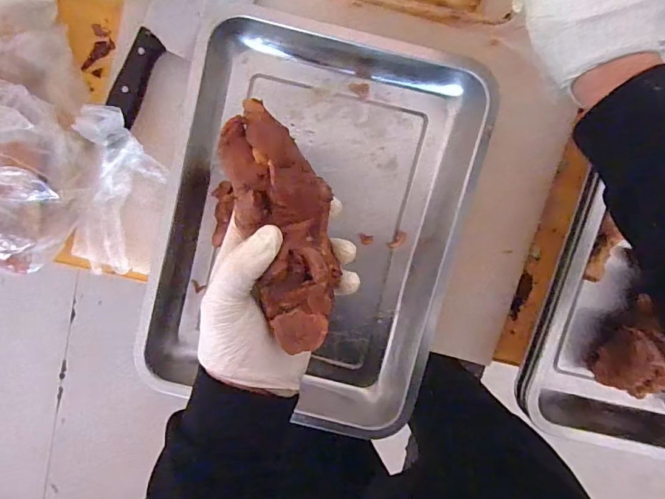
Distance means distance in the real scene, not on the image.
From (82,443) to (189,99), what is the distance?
1.30m

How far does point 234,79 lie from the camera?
1.435 ft

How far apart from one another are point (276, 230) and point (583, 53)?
24.0 cm

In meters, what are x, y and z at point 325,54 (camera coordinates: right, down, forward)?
(-0.008, -0.200, 0.438)

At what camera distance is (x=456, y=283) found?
0.50m

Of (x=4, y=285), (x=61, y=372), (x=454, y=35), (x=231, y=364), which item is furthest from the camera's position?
(x=61, y=372)

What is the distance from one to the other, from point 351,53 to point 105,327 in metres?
1.16

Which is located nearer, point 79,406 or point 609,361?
point 609,361

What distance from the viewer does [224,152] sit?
0.895ft

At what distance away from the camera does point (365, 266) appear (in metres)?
0.49

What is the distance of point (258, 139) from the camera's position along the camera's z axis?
0.873 feet

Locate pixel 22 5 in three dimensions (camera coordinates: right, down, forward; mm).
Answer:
(-307, -241, 399)

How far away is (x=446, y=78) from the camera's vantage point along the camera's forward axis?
43.7 centimetres

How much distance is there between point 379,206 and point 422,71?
144 mm

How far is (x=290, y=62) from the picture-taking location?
44.8 centimetres

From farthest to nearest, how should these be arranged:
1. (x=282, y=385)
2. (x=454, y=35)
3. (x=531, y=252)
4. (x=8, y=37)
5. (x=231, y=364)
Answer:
(x=531, y=252) → (x=454, y=35) → (x=8, y=37) → (x=282, y=385) → (x=231, y=364)

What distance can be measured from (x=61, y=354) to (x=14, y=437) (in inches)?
12.15

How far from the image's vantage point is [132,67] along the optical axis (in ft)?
1.39

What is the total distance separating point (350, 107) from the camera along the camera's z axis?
455 millimetres

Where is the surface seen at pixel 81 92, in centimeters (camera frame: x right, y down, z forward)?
(-26.6, -16.7, 43.7)

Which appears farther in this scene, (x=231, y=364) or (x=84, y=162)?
(x=84, y=162)

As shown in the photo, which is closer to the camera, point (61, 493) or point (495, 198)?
point (495, 198)

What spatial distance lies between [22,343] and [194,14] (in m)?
1.20
